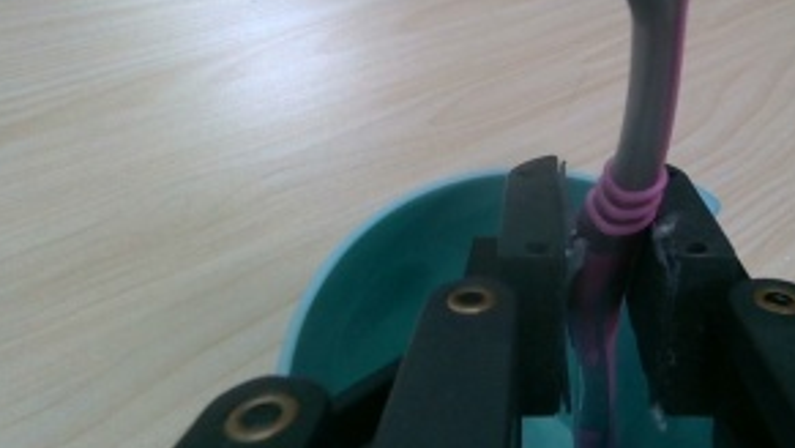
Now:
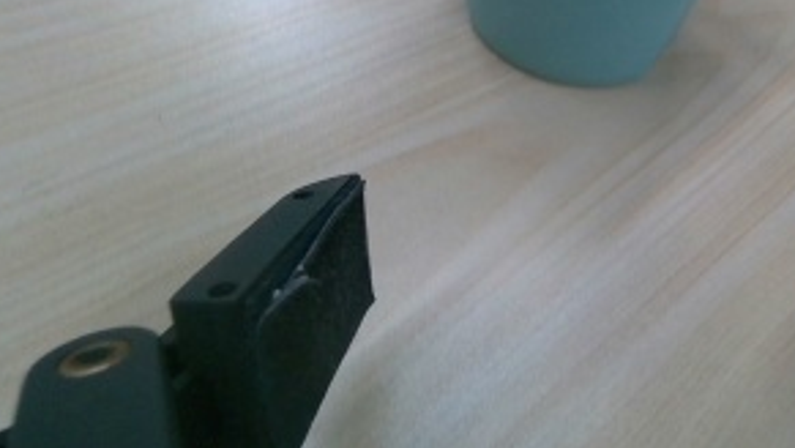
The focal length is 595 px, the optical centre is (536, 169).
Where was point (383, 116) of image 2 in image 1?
out of view
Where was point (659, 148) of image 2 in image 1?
out of view
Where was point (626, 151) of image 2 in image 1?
out of view
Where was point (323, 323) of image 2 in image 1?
on the gripper
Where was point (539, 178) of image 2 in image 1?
out of view
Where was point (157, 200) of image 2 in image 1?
out of view
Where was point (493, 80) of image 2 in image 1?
out of view
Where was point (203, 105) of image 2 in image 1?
out of view
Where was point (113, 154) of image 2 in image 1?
out of view
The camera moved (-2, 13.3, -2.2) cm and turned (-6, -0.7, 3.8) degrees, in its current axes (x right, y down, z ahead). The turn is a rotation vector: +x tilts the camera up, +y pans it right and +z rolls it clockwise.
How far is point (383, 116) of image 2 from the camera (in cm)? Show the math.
In image 1: out of view, so can't triangulate
Depth by eye ~ 15.9 cm
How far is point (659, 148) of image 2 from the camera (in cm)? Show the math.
In image 1: out of view, so can't triangulate
Depth by eye ~ 16.9 cm
